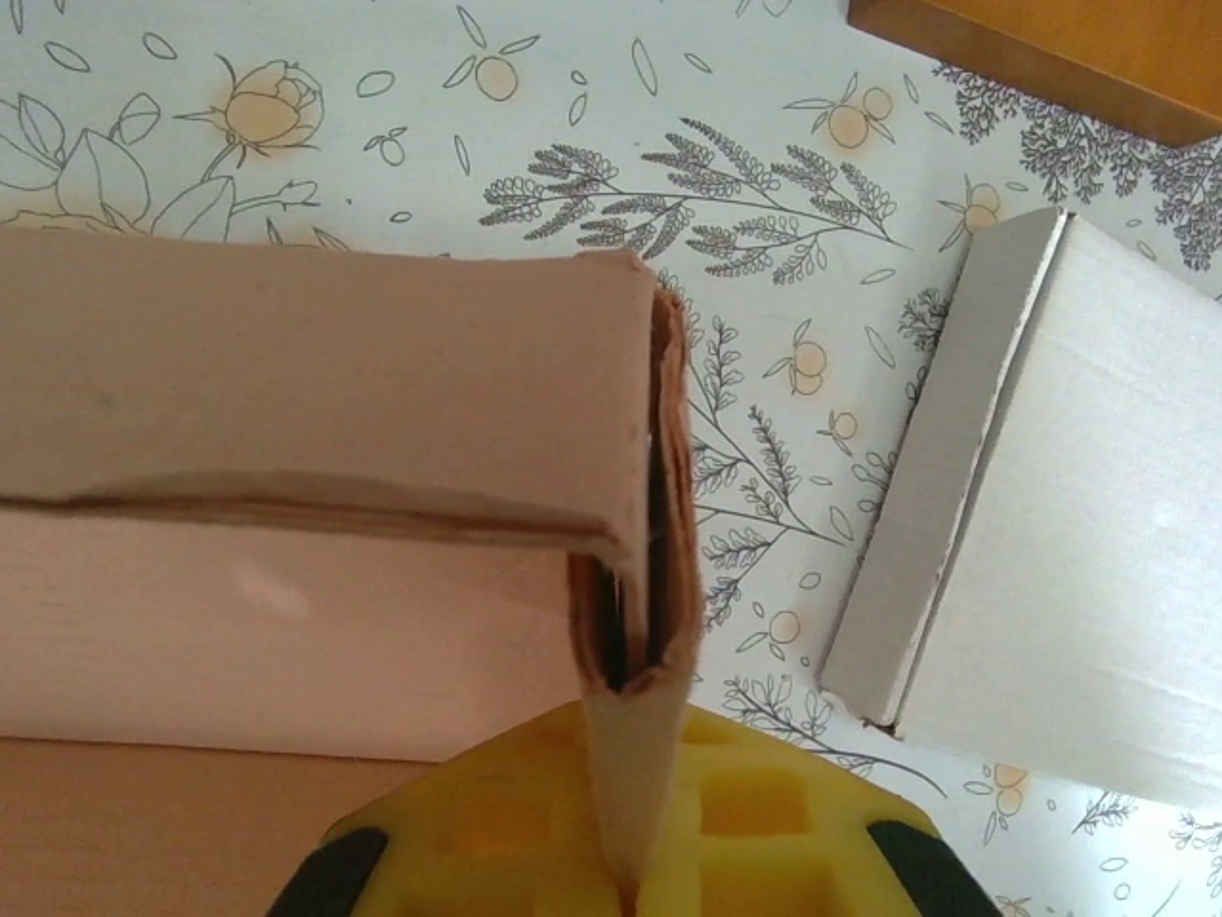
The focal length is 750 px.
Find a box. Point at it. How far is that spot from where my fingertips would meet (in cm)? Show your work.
Where the fingertips would meet: pixel (626, 742), depth ≈ 9.3 cm
Box: pixel (1033, 621), depth ≈ 18.2 cm
Ahead = object depth - fingertip depth = 18.2 - 9.3 = 8.9 cm
Right of the fingertips ≈ 10.2 cm
Down from the fingertips ≈ 0.5 cm
Total distance = √(ahead² + right² + down²) = √(8.9² + 10.2² + 0.5²) = 13.5 cm
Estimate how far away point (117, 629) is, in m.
0.130
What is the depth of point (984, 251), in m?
0.193
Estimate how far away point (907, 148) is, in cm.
19.5
